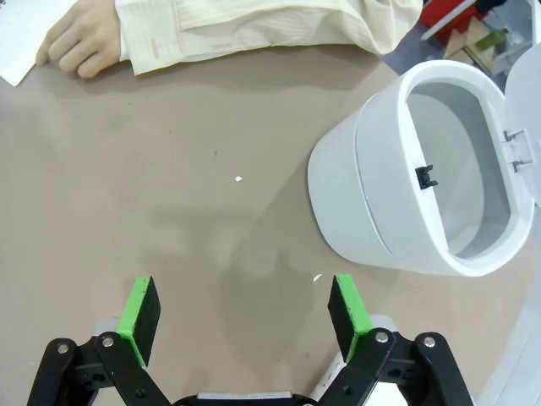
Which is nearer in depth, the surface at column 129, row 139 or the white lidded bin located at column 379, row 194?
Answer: white lidded bin located at column 379, row 194
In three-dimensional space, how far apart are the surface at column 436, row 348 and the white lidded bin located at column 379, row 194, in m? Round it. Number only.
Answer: 0.10
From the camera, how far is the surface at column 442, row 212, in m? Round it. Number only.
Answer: 0.25
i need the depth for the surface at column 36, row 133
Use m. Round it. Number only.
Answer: 0.21
